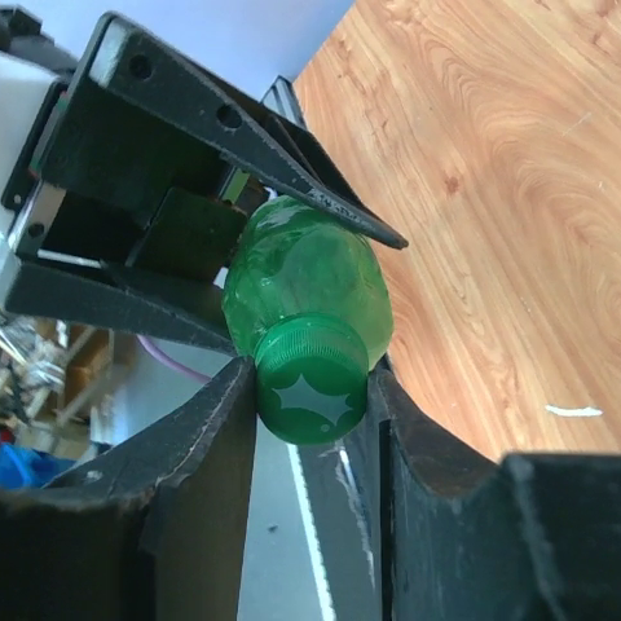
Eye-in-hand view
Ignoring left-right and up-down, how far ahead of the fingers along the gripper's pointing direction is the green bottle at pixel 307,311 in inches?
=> 0.7 inches
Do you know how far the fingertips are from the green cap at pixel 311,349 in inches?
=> 0.7 inches
